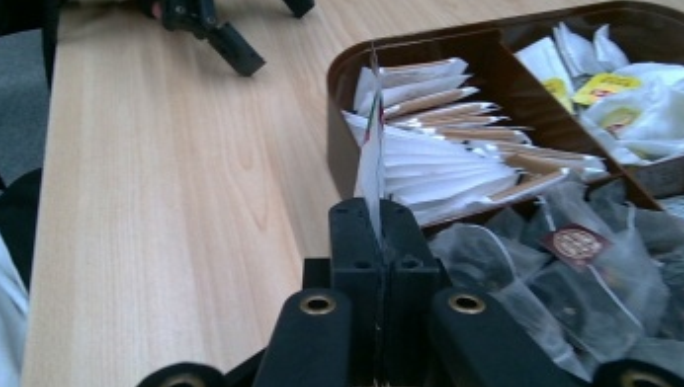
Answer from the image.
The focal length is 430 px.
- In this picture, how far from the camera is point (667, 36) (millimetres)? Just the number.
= 298
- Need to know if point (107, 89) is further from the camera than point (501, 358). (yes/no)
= Yes.
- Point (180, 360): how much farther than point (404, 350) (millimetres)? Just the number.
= 119
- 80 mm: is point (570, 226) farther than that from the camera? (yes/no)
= Yes.
